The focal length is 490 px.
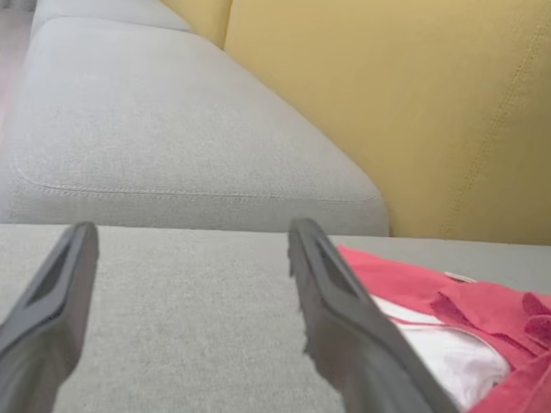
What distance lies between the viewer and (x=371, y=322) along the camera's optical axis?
7.9 centimetres

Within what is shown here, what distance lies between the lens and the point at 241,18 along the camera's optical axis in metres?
1.436

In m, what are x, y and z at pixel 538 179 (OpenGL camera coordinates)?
(0.354, 0.037, -0.726)

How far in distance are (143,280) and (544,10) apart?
1.934ft

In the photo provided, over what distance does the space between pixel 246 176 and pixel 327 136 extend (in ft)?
1.204

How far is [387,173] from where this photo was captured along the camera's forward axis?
82.3 centimetres

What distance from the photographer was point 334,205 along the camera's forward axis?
2.292 ft

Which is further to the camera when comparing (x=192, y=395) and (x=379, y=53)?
(x=379, y=53)

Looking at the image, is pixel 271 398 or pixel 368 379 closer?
pixel 368 379

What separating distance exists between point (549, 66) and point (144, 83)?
0.602m

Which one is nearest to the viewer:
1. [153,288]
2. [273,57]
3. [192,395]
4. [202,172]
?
[192,395]

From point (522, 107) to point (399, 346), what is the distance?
672mm

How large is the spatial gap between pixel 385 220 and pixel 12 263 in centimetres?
56.1

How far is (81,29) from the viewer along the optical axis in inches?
47.11

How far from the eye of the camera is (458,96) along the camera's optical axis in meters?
0.707

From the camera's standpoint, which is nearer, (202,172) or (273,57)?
(202,172)

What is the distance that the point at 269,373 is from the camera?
308 mm

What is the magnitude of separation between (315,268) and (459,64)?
2.277 feet

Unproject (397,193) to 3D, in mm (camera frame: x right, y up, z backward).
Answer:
(185, 21, -802)

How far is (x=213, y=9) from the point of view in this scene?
1.650m

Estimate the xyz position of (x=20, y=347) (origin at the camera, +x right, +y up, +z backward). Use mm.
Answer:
(-38, -21, -68)

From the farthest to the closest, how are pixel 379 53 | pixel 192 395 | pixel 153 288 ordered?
pixel 379 53, pixel 153 288, pixel 192 395

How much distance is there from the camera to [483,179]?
71.1cm
